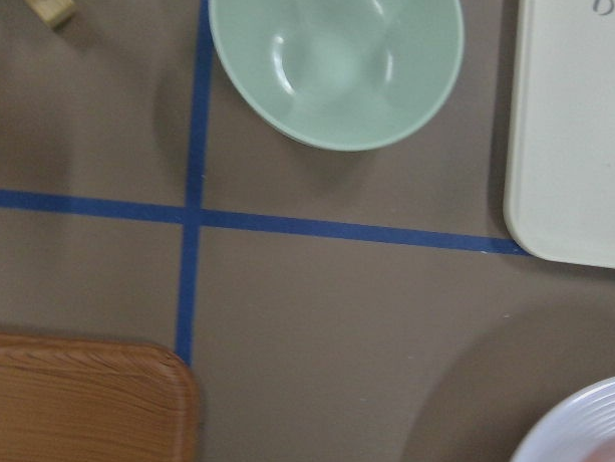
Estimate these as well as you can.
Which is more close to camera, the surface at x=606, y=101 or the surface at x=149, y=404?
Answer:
surface at x=149, y=404
